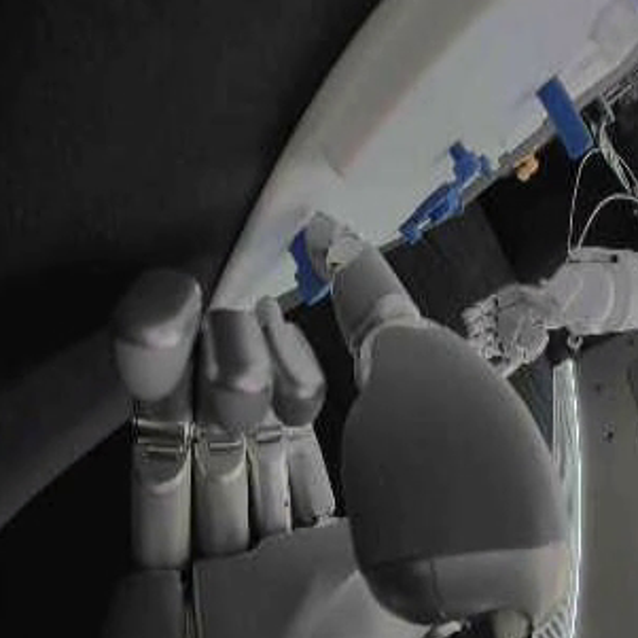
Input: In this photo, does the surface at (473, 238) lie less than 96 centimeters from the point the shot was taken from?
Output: No.
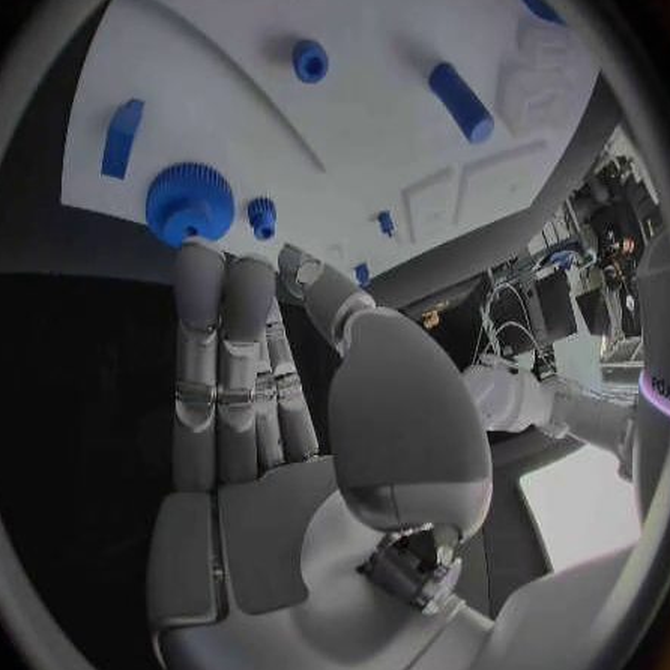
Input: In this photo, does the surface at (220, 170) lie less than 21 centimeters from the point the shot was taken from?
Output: Yes.
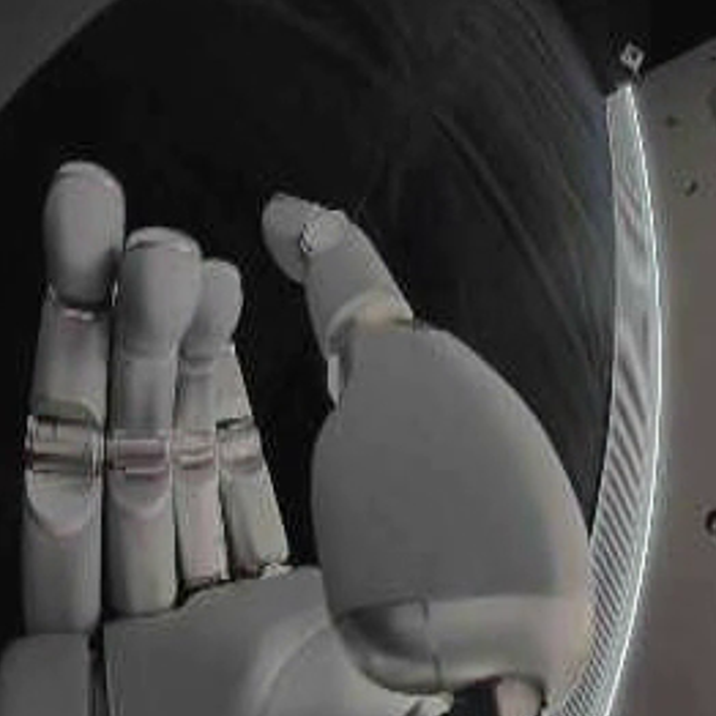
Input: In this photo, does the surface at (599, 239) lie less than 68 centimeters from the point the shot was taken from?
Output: No.
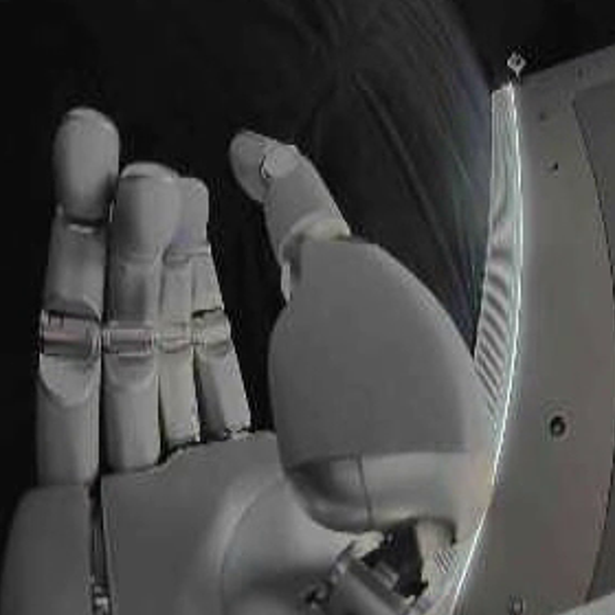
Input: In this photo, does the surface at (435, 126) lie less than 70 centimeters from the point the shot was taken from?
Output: No.
